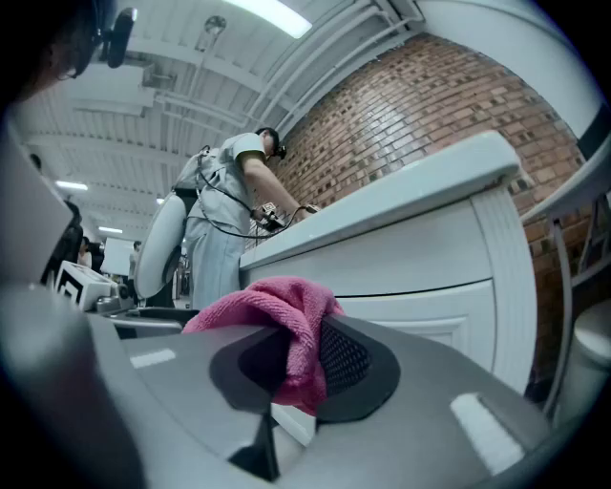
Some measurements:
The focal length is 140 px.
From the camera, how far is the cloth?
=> 8.5 centimeters
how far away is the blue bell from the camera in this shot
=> I'd need a view that shows the blue bell, and this one doesn't.
